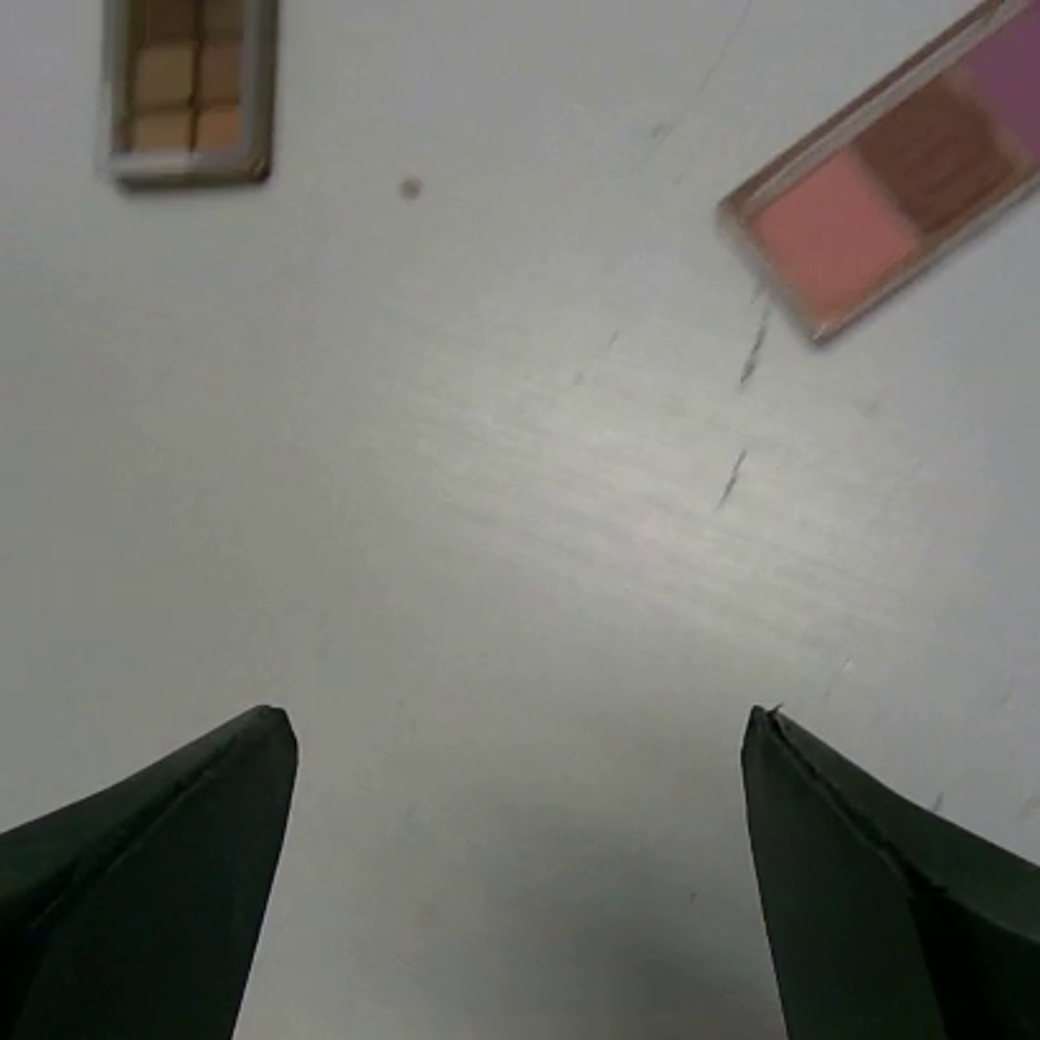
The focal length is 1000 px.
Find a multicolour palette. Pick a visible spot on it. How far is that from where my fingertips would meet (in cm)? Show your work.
Where the fingertips would meet: pixel (516, 734), depth ≈ 14.9 cm
Multicolour palette: pixel (1028, 82), depth ≈ 25.5 cm
Ahead = object depth - fingertip depth = 25.5 - 14.9 = 10.6 cm
Right of the fingertips ≈ 12.8 cm
Down from the fingertips ≈ -15.7 cm
Distance = √(ahead² + right² + down²) = √(10.6² + 12.8² + (-15.7)²) = 22.9 cm
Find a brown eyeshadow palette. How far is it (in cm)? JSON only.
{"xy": [188, 62], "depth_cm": 29.7}
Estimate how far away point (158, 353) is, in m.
0.302
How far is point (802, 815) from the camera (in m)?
0.115
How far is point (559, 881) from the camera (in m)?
0.275
